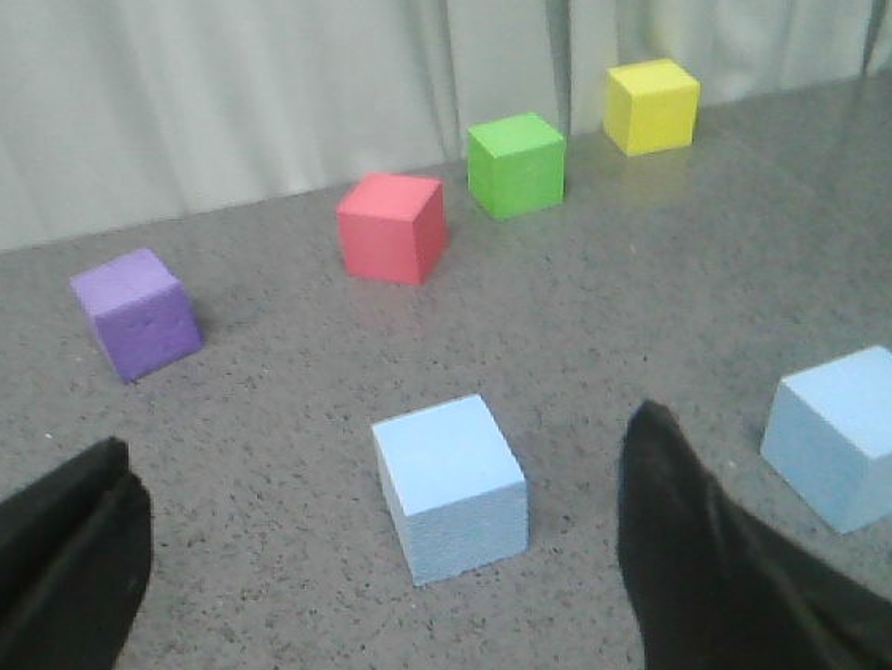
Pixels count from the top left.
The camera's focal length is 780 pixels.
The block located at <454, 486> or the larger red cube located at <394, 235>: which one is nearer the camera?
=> the block
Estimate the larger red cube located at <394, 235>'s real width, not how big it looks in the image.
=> 83 millimetres
